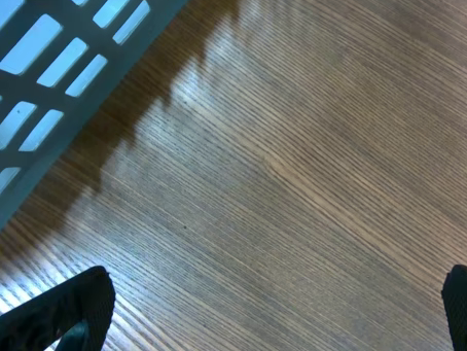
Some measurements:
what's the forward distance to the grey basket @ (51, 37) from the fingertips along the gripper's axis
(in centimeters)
About 7.5 cm.
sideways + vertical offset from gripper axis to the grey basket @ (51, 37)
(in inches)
3.7 in left, 2.4 in up.
